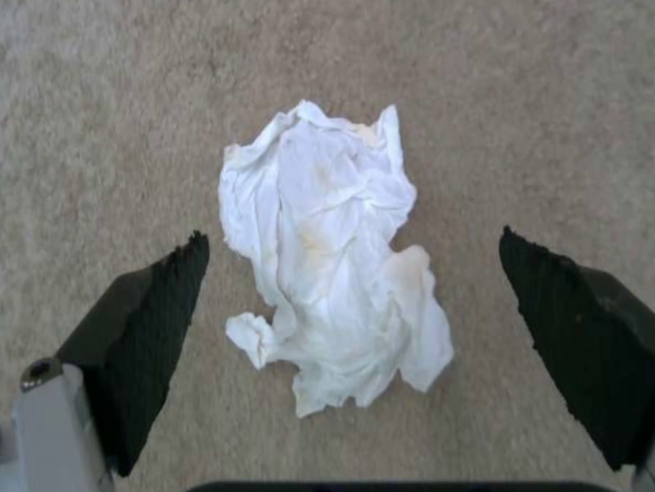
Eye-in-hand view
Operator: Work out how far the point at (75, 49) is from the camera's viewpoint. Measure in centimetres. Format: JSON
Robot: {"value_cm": 19.5}
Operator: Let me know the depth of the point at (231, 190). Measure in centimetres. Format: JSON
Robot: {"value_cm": 16.6}
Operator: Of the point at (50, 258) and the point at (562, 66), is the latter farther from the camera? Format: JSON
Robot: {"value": false}
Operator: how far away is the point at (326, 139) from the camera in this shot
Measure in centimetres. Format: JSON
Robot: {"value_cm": 15.7}
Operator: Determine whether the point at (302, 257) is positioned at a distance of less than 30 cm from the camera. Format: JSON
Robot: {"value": true}
